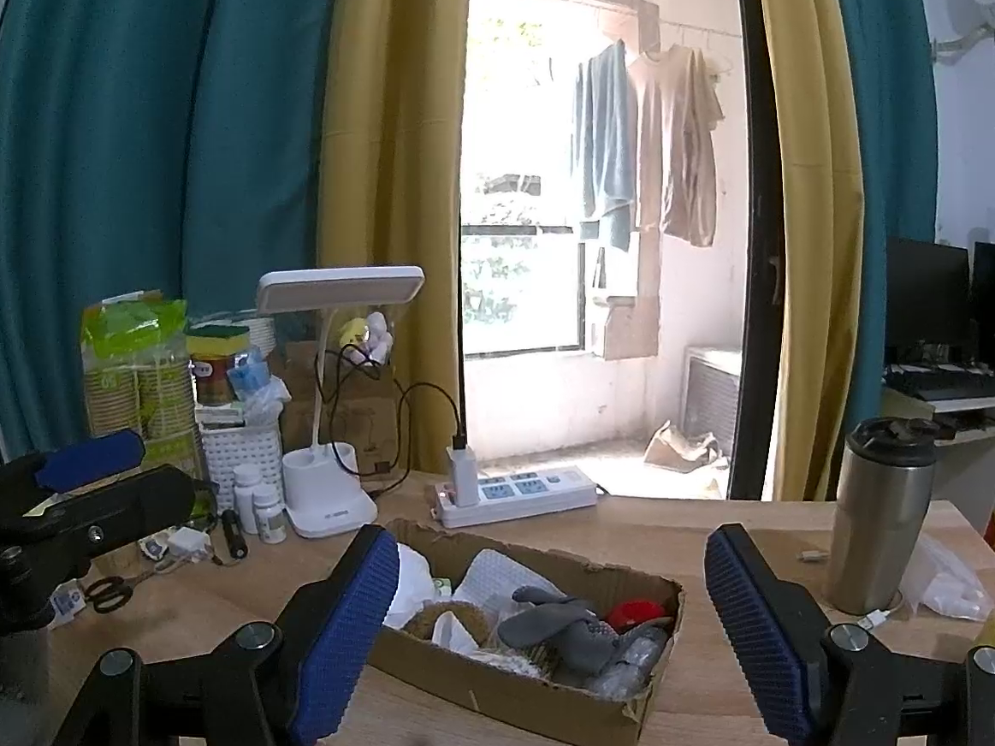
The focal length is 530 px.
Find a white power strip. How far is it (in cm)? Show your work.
Pixel: (532, 492)
Edges: (432, 509), (594, 483)
Span in the image = sqrt((594 - 432)**2 + (509 - 483)**2) = 164 px
Real span ~ 19.5 cm
Distance from the camera = focal length * real span / span in the image = 530 * 19.5 / 164 = 63.0 cm
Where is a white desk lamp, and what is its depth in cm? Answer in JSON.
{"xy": [328, 503], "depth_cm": 57.6}
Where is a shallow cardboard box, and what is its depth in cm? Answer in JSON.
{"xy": [556, 712], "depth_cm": 27.7}
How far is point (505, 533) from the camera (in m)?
0.570
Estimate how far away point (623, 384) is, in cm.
276.6
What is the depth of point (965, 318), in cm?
137.1
